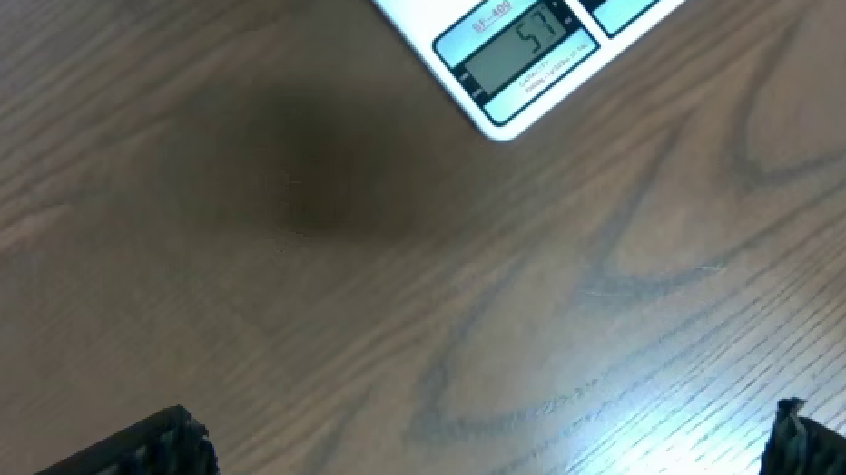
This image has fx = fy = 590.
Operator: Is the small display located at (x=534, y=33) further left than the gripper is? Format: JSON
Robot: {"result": false}
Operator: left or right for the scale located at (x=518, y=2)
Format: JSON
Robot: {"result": "right"}
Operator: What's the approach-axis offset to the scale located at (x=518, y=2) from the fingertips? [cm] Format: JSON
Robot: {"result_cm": 24.9}
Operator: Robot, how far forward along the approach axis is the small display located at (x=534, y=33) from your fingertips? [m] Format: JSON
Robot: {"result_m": 0.243}
